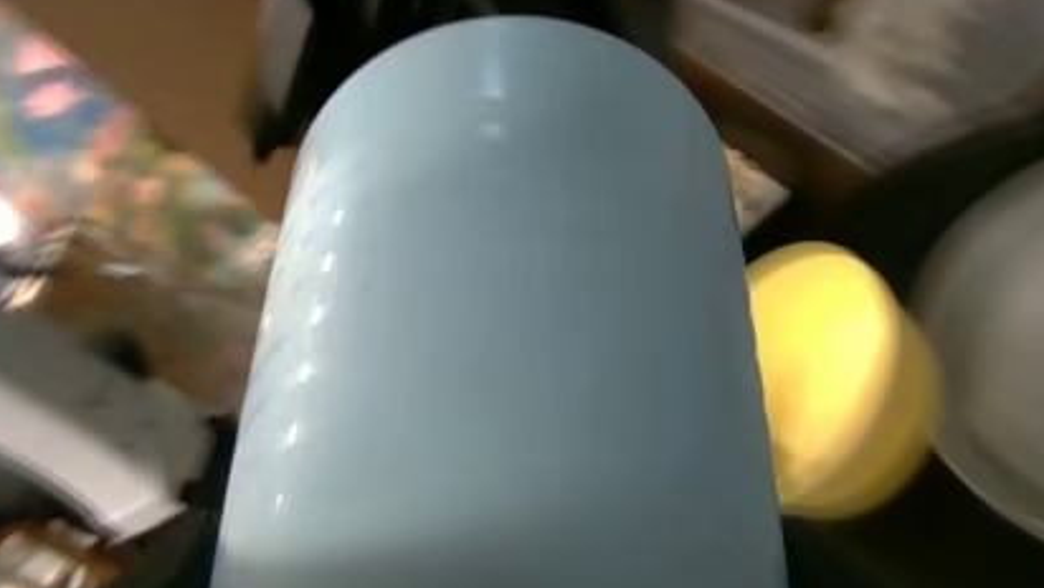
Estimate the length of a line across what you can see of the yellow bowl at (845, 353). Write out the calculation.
Physical span ~ 11.3 cm
Endpoints: (830, 247), (867, 508)
Span in pixels = sqrt((867 - 830)**2 + (508 - 247)**2) = 264 px
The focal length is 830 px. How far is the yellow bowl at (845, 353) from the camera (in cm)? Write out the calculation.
Depth = focal length * physical span / span in pixels = 830 * 11.3 / 264 = 35.5 cm
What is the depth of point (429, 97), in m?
0.096
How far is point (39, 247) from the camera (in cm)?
230.5
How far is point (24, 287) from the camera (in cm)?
220.7
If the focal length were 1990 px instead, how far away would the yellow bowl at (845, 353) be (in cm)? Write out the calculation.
Depth = focal length * physical span / span in pixels = 1990 * 11.3 / 264 = 85.2 cm
